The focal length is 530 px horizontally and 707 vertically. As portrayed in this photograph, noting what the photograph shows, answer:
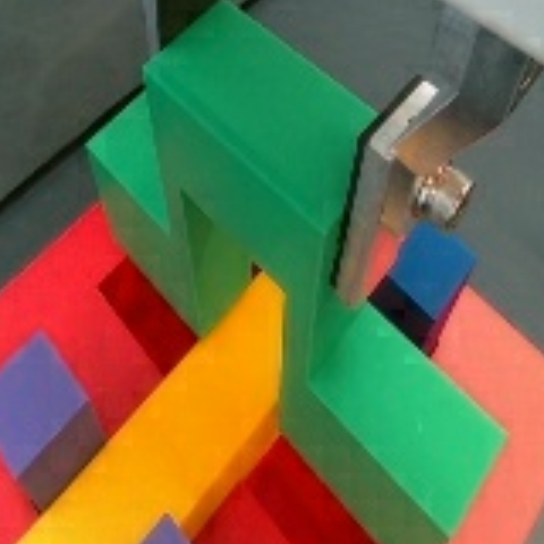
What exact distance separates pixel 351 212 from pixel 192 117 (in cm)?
4.7

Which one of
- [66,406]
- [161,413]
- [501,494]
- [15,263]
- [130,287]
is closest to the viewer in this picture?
[66,406]

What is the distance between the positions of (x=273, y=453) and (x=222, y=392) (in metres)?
0.039

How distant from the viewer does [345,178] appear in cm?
13.0

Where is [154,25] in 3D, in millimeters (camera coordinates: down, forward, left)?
(-51, 146, 33)

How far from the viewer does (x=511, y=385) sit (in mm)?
248

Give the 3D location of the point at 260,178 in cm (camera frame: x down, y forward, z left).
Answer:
(-1.7, 13.0, 0.3)

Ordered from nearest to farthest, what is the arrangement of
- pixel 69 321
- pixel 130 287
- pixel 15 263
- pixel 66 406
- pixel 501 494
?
pixel 66 406, pixel 501 494, pixel 69 321, pixel 130 287, pixel 15 263

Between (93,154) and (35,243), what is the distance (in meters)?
0.148

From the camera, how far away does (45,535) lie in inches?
7.12

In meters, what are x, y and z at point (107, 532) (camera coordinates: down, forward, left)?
(0.069, 0.183, 0.058)

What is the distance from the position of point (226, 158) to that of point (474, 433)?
0.320ft

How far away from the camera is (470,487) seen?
0.158m

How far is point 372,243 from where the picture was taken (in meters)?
0.123

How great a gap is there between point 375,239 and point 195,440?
107mm

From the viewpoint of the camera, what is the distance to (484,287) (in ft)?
1.107

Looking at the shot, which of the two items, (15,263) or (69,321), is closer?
(69,321)

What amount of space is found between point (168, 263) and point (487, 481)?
15.0cm

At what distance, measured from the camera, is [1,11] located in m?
0.331

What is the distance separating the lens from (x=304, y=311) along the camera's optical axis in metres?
0.146

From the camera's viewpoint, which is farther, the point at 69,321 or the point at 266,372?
the point at 69,321

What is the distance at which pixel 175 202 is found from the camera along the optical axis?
0.174 m

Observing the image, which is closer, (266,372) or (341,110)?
(341,110)
